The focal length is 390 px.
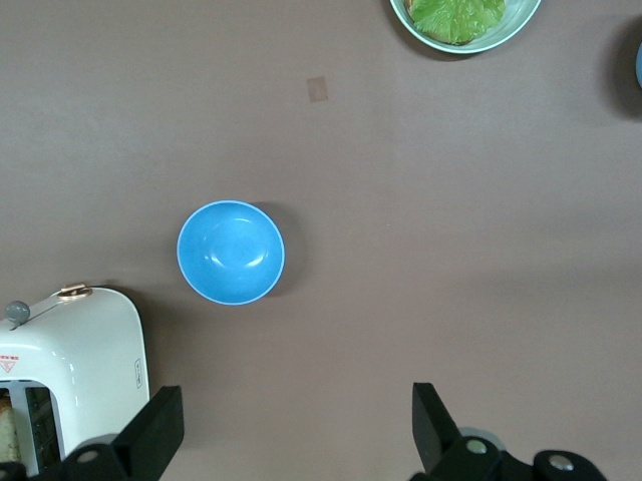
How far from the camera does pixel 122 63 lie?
49.1 centimetres

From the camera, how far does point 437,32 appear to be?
0.461 m

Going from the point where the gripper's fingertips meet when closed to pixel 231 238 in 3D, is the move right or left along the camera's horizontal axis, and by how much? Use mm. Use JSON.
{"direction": "left", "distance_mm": 118}

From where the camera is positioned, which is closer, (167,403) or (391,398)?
(167,403)

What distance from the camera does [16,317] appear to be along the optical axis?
41.2 centimetres

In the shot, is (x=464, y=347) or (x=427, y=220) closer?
(x=427, y=220)

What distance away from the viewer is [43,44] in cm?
48.6

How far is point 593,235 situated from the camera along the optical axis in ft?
1.774

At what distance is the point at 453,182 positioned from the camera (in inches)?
20.66

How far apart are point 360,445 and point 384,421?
0.185 feet

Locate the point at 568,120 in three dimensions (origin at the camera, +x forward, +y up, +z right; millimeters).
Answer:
(509, 164, 322)

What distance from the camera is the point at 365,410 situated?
1.953ft

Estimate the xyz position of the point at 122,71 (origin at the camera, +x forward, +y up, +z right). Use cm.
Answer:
(49.3, 22.2, -25.8)

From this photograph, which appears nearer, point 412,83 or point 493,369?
point 412,83

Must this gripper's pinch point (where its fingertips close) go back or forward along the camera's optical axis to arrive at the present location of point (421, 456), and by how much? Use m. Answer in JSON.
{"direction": "back", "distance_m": 0.029}

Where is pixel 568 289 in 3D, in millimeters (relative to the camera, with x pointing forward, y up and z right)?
(557, -64, 352)

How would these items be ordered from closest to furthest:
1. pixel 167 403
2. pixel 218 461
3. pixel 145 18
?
pixel 167 403 → pixel 145 18 → pixel 218 461

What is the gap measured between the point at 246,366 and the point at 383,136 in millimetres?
384

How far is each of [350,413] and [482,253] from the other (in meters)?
0.312

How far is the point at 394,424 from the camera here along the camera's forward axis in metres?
0.600

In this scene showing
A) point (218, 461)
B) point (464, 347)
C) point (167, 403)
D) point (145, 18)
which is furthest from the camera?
point (218, 461)

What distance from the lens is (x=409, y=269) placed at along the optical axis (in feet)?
1.803

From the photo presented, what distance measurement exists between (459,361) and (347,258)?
23.3cm

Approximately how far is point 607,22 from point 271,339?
607 millimetres

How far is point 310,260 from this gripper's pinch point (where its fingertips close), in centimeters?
38.5

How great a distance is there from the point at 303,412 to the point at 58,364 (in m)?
0.341

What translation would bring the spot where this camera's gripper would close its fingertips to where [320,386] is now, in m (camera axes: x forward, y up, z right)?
(0.422, -0.152, 0.005)
